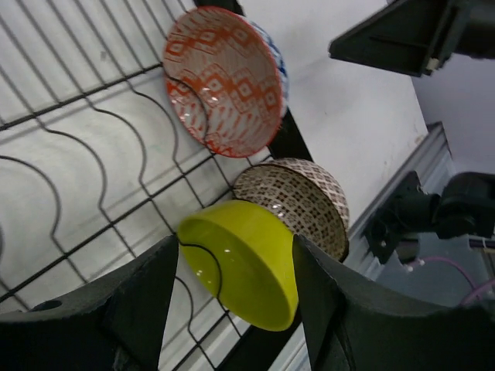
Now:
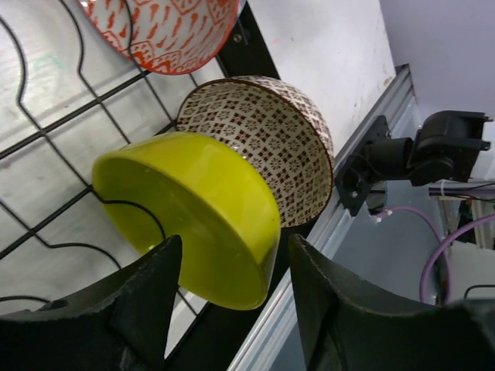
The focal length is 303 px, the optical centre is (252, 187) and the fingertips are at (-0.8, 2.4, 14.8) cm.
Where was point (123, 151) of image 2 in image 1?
[200, 214]
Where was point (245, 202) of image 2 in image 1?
[281, 252]
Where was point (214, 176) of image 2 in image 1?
[261, 235]
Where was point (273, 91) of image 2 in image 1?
[301, 174]
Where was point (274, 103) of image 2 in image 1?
[305, 179]
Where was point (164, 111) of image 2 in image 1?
[225, 180]
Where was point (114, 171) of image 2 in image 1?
[193, 224]
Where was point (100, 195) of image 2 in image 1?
[180, 240]
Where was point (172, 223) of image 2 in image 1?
[227, 263]
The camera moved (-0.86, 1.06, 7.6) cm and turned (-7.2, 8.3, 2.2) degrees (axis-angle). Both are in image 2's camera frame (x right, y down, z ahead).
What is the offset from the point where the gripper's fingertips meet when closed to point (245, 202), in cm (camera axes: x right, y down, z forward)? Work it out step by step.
Same point in image 1: (281, 252)
Lens distortion: small, but there's too little parallax to triangulate reliably
Estimated depth ≈ 13.4 cm
Right of the camera = (x - centre x) × depth / focal length = (245 - 252) × 13.4 / 303 = -0.3 cm
Down from the camera = (y - centre y) × depth / focal length = (202 - 187) × 13.4 / 303 = 0.7 cm
From the fingertips = (right, down, depth) - fingertips = (-0.3, 0.7, 13.4) - (-0.8, 2.4, 14.8) = (0.5, -1.7, -1.4) cm
Is that point where the fingertips would close? no
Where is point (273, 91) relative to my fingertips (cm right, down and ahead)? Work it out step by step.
Same point in image 1: (301, 174)
Lens distortion: small
Corrected for the turn = (301, 174) rotated by (7.2, -8.3, -2.2) degrees = (256, 135)
Disparity in y = 135 - 91 = 44 px
Pixels from centre = 135 - 187 = -52 px
Depth = (focal length × move down - pixels from centre × move ahead) / disparity = (303 × 1.06 - (-52) × 7.6) / 44 = (321.18 - (-395.2)) / 44 = 716.38 / 44 = 16.3 cm
Right of the camera = (x - centre x) × depth / focal length = (273 - 252) × 16.3 / 303 = 1.1 cm
Down from the camera = (y - centre y) × depth / focal length = (91 - 187) × 16.3 / 303 = -5.2 cm
From the fingertips = (right, down, depth) - fingertips = (1.1, -5.2, 16.3) - (-0.8, 2.4, 14.8) = (1.9, -7.6, 1.5) cm
Is that point where the fingertips would close? no
